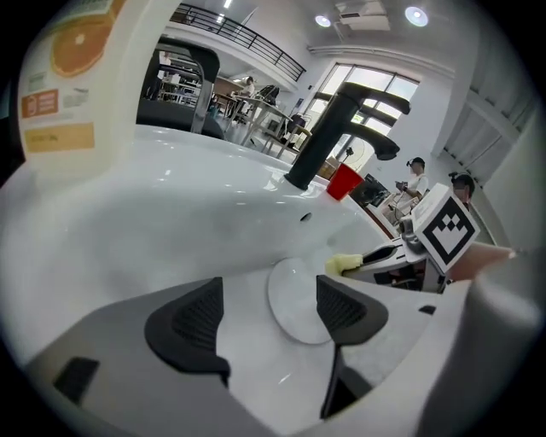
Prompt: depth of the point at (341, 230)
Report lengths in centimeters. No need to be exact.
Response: 35 centimeters

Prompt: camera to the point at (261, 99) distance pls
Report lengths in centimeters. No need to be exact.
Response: 151 centimeters

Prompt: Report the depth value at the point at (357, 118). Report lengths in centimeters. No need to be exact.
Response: 305 centimeters

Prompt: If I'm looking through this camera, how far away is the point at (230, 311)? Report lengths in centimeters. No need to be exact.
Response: 13 centimeters

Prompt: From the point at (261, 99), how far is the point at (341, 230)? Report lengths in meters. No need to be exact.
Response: 2.15 meters

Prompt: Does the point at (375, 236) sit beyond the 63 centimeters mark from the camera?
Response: No

